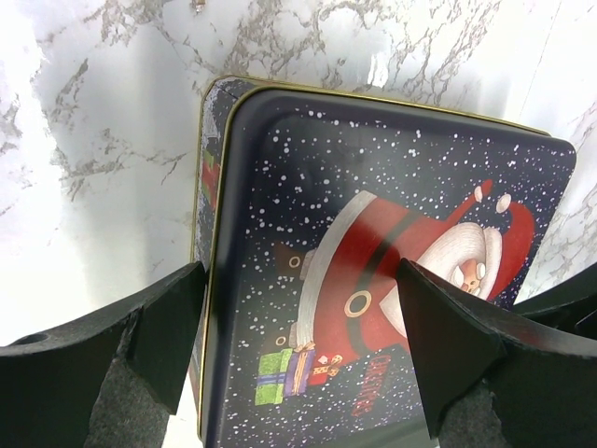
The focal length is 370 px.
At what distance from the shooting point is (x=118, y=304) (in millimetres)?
99

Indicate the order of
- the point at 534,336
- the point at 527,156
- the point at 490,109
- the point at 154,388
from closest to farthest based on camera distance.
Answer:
the point at 534,336 < the point at 154,388 < the point at 527,156 < the point at 490,109

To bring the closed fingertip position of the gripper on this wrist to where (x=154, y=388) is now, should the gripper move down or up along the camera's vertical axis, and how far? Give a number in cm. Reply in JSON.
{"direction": "down", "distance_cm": 2.6}

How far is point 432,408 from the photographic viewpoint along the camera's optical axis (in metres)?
0.11

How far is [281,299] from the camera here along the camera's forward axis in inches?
5.30

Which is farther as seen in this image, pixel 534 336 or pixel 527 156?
pixel 527 156

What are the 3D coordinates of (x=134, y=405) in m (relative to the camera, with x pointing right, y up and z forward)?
(-0.041, -0.044, 0.088)

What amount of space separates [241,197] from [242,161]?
11 mm

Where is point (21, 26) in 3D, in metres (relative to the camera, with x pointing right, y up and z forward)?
(-0.091, 0.064, 0.117)

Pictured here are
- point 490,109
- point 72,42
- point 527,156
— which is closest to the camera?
point 72,42

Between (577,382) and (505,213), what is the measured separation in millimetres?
126

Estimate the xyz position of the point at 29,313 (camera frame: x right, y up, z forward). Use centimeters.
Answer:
(-12.1, -3.9, 16.0)

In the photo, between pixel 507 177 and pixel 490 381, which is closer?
pixel 490 381

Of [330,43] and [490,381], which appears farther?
[330,43]

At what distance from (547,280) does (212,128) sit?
1.202ft

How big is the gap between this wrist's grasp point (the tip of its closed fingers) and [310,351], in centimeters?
3.5

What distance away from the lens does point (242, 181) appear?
0.11 metres

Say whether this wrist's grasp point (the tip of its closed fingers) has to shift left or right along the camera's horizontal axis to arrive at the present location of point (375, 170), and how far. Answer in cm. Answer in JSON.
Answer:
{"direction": "right", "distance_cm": 2.6}

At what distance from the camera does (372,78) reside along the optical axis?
17.8cm

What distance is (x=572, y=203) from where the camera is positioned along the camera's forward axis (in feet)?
1.02

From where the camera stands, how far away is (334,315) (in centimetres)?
14.8

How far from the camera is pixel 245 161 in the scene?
4.30 inches

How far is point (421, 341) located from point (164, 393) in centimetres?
8.1

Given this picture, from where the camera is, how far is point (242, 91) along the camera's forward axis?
0.385 feet

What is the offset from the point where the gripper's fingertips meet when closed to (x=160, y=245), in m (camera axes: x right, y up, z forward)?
(-0.065, 0.009, 0.022)

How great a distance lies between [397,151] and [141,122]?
10.0 centimetres

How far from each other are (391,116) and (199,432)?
6.27 inches
